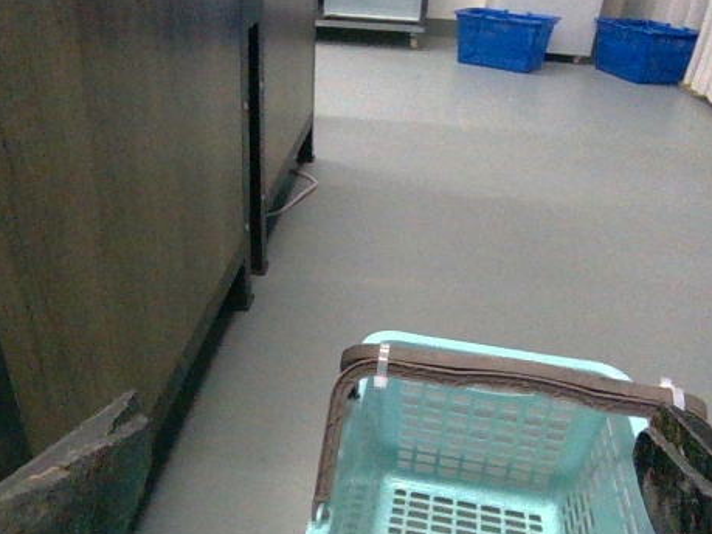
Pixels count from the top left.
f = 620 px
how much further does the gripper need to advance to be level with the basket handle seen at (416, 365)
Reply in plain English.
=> The basket handle seen at (416, 365): 30.4 centimeters.
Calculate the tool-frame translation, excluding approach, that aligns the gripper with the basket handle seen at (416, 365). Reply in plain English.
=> Move the gripper 4.8 centimeters right and 21.8 centimeters down.
